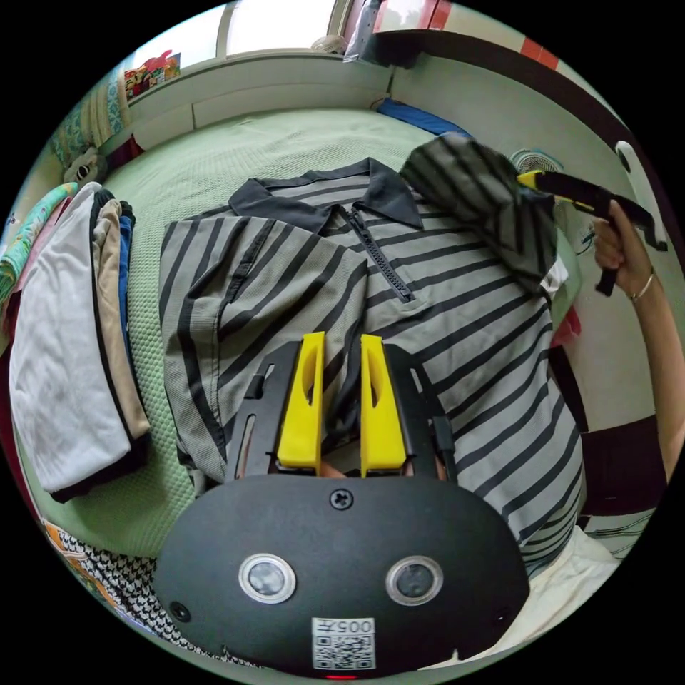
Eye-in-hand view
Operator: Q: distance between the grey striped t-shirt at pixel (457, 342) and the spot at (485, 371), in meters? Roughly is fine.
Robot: roughly 0.05 meters
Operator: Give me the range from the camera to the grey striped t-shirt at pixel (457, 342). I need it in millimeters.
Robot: roughly 175 millimeters
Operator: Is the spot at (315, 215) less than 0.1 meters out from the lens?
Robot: no
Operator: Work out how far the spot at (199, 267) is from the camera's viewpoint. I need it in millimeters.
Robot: roughly 157 millimeters
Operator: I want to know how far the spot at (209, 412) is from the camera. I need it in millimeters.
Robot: roughly 123 millimeters
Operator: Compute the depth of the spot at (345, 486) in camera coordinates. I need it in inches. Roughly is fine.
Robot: roughly 2 inches
